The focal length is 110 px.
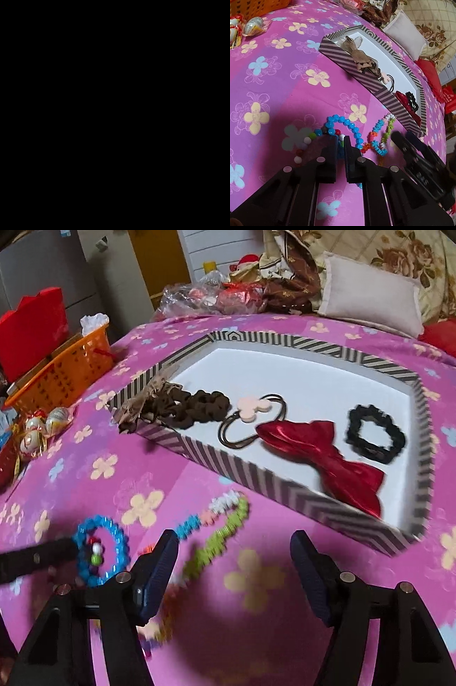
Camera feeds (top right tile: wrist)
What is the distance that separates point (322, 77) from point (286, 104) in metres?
0.07

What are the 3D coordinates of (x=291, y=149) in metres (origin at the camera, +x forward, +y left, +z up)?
(0.116, 0.064, -0.045)

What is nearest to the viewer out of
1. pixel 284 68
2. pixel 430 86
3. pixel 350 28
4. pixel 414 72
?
pixel 284 68

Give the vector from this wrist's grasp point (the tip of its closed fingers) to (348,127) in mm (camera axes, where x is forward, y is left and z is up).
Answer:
(32, -12, 14)

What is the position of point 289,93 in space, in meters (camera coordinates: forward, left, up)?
(0.138, 0.075, 0.028)

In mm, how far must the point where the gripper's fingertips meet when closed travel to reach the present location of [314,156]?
37

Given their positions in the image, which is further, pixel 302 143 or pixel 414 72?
pixel 414 72

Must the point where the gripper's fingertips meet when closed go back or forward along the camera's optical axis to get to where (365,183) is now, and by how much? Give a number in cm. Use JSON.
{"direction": "back", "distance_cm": 7.7}

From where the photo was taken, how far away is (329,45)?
0.547ft

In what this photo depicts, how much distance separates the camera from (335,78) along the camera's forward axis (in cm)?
18.4

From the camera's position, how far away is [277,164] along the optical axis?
10.1 centimetres

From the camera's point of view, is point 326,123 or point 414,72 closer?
point 326,123

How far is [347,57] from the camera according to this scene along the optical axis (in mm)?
173

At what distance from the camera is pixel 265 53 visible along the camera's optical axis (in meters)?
0.13

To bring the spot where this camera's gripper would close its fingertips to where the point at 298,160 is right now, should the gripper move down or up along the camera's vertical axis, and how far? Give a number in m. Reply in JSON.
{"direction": "down", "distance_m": 0.023}

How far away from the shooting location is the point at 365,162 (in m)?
0.07

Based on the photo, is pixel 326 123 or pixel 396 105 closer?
pixel 326 123

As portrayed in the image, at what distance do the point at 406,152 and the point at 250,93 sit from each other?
23.8 centimetres

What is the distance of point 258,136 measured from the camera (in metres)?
0.10

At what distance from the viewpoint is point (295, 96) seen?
14.0 centimetres

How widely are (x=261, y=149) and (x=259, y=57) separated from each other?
15.3 centimetres

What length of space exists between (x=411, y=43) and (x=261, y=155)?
3.473 ft

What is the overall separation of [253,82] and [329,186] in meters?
0.19

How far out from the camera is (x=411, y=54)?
0.66 meters

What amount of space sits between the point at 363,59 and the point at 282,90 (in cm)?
13.1

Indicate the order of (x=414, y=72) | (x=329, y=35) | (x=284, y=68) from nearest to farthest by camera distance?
(x=284, y=68), (x=329, y=35), (x=414, y=72)

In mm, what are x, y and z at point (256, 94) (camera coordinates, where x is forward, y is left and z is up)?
(113, 120, 26)
